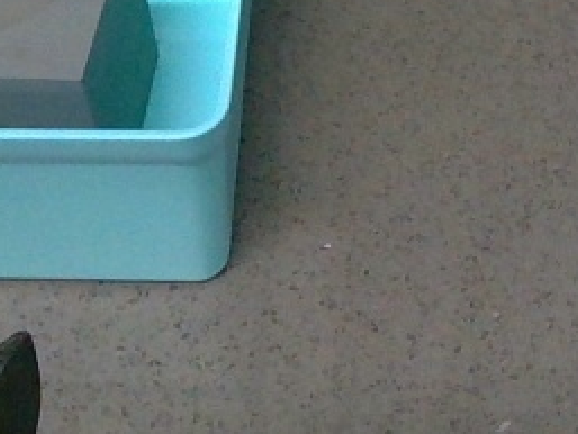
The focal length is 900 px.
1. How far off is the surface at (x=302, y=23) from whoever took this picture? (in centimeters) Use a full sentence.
Relative to the camera, the surface at (x=302, y=23) sits at a depth of 42.8 cm.
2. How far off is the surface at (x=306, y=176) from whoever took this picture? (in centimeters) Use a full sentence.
Relative to the camera, the surface at (x=306, y=176) sits at a depth of 37.4 cm.
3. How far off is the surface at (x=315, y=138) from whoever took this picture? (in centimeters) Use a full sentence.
Relative to the camera, the surface at (x=315, y=138) sits at a depth of 38.6 cm.
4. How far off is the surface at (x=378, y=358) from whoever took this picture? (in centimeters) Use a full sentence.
Relative to the camera, the surface at (x=378, y=358) sits at a depth of 32.6 cm.
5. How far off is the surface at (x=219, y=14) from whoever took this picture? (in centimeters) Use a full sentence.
Relative to the camera, the surface at (x=219, y=14) sits at a depth of 43.0 cm.
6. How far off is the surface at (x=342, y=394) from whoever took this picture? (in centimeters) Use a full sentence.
Relative to the camera, the surface at (x=342, y=394) sits at a depth of 31.9 cm.
